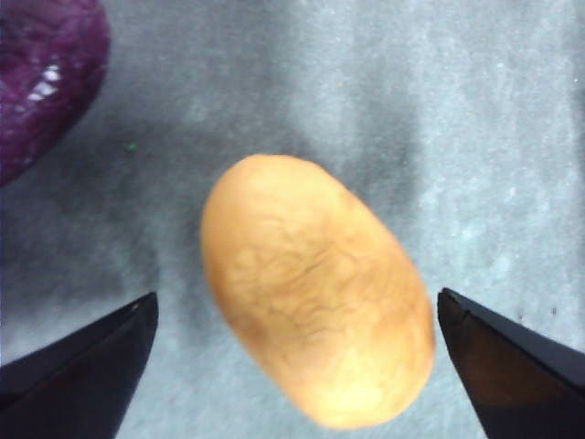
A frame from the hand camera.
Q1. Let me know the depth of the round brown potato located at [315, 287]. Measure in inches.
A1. 4.3

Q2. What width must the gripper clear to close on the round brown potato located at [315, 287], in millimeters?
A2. 54

